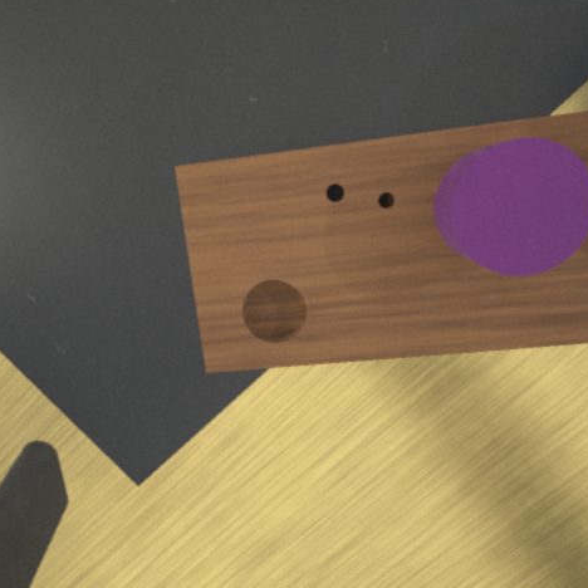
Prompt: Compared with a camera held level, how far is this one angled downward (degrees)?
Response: About 77 degrees.

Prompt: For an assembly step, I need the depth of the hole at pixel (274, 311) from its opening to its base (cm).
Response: About 1 cm.

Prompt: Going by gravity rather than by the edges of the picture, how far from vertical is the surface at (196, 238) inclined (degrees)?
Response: About 90 degrees.

